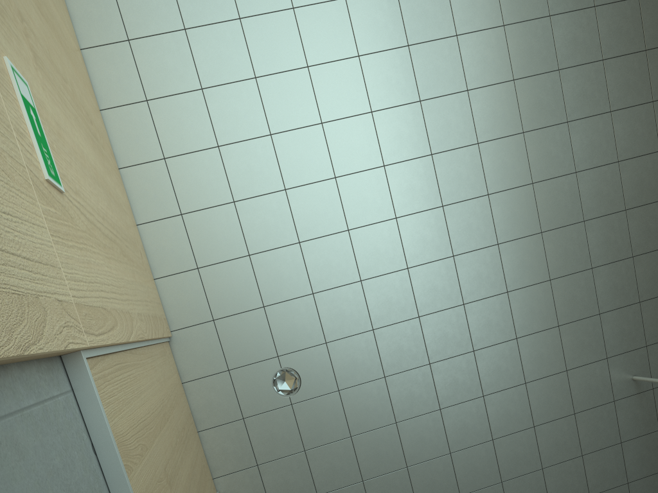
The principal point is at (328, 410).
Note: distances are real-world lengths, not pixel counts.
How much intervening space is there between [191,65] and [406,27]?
1.32 meters

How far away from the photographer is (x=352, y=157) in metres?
3.39

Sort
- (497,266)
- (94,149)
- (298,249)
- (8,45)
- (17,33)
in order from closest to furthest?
(8,45), (17,33), (94,149), (298,249), (497,266)

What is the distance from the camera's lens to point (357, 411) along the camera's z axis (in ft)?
11.9

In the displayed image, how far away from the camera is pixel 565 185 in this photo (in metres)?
3.66

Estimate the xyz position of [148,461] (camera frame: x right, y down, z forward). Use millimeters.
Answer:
(-594, 172, 1798)

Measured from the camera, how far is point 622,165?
146 inches

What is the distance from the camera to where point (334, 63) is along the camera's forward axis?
10.8ft

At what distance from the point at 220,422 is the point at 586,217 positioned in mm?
2820

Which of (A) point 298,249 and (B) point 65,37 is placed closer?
(B) point 65,37

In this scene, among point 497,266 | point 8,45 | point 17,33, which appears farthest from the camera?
point 497,266

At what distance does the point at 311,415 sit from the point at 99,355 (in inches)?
82.1

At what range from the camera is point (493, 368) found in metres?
3.76

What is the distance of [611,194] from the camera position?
3.73 m

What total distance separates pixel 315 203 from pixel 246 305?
0.76 metres

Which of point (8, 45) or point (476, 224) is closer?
point (8, 45)

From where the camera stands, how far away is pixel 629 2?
355 cm

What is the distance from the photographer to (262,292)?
3.41m

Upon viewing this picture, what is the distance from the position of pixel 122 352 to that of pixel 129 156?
1845 mm

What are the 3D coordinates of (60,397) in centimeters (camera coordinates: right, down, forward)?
(-63, -3, 127)

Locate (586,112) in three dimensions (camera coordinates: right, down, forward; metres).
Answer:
(1.71, -1.97, 3.61)

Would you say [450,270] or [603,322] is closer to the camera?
[450,270]

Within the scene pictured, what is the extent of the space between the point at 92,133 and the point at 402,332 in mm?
2065
